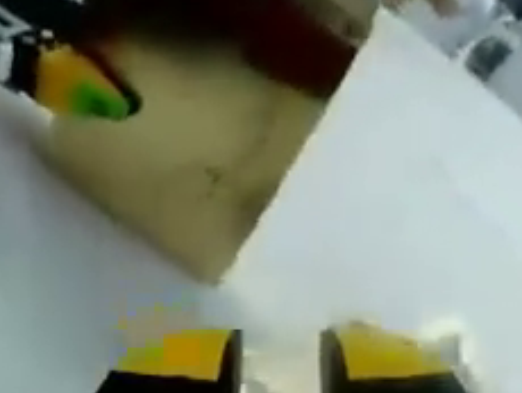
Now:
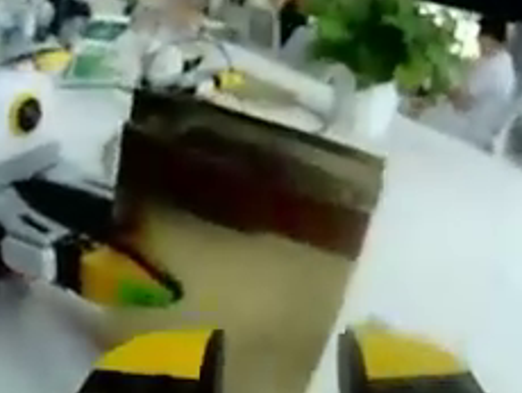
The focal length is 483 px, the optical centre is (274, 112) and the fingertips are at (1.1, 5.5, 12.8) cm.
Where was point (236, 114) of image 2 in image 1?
out of view
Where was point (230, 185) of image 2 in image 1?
out of view
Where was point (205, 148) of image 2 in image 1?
out of view
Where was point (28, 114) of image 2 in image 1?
out of view
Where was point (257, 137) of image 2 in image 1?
out of view
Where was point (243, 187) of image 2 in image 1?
out of view
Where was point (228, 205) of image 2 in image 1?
[206, 16]
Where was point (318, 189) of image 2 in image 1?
[309, 11]
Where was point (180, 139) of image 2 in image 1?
out of view
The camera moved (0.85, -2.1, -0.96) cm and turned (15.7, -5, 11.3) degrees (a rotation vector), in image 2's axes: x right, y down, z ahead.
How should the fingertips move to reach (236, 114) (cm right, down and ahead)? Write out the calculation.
Same point in image 1: out of view, so can't triangulate
Depth by eye ≈ 21.5 cm
Right of the camera = (x - centre x) × depth / focal length = (236 - 274) × 21.5 / 483 = -1.7 cm
Down from the camera = (y - centre y) × depth / focal length = (114 - 112) × 21.5 / 483 = 0.1 cm
From the fingertips = (right, down, depth) - fingertips = (-1.7, 0.1, 21.5) - (1.1, 5.5, 12.8) = (-2.8, -5.4, 8.7) cm
Would the fingertips close on that exact spot? no
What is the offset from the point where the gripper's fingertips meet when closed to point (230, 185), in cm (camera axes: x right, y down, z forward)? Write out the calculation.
Same point in image 1: out of view, so can't triangulate
Depth by eye ≈ 21.2 cm
Right of the camera = (x - centre x) × depth / focal length = (230 - 274) × 21.2 / 483 = -1.9 cm
Down from the camera = (y - centre y) × depth / focal length = (185 - 112) × 21.2 / 483 = 3.2 cm
From the fingertips = (right, down, depth) - fingertips = (-1.9, 3.2, 21.2) - (1.1, 5.5, 12.8) = (-3.0, -2.3, 8.4) cm
Would the fingertips close on that exact spot? no
